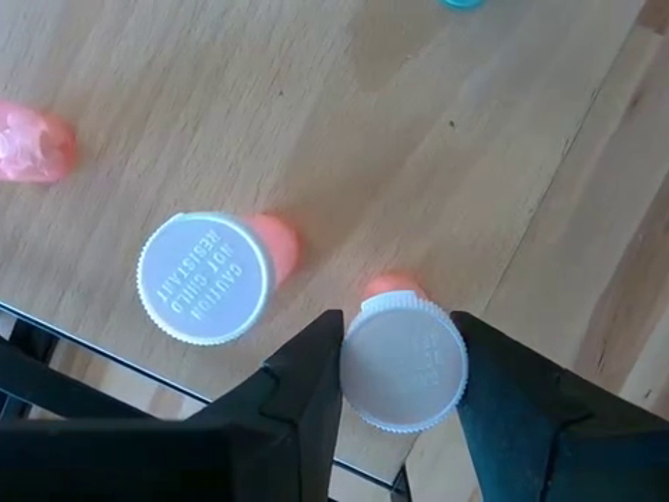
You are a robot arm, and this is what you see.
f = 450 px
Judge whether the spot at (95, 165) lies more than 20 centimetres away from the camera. No.
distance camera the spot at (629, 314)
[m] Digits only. 0.286
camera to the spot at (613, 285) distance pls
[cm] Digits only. 28.4
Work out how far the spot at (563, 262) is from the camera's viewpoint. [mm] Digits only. 285
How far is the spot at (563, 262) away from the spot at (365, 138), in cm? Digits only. 20.5
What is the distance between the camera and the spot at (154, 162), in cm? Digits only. 14.7
